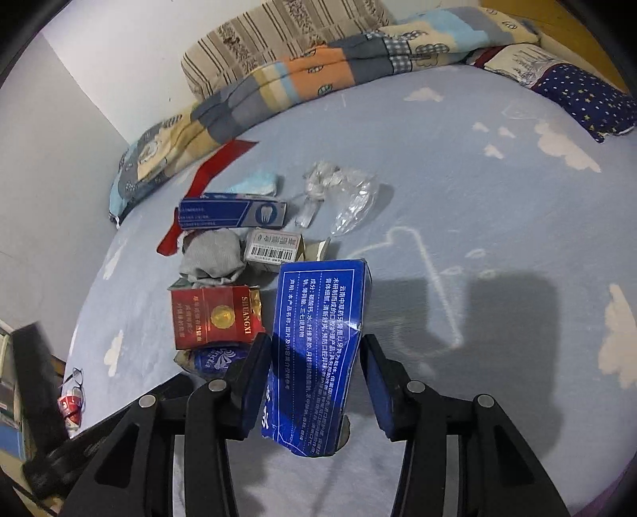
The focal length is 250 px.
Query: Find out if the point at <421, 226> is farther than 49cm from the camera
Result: No
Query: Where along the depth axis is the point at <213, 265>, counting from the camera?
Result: 20.7cm
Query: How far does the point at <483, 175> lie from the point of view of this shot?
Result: 21.3cm
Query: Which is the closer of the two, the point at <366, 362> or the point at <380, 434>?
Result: The point at <366, 362>
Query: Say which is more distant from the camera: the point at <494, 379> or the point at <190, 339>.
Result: The point at <190, 339>
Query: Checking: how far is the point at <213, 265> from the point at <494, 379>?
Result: 24.4cm
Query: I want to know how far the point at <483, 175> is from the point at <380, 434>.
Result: 27.8cm
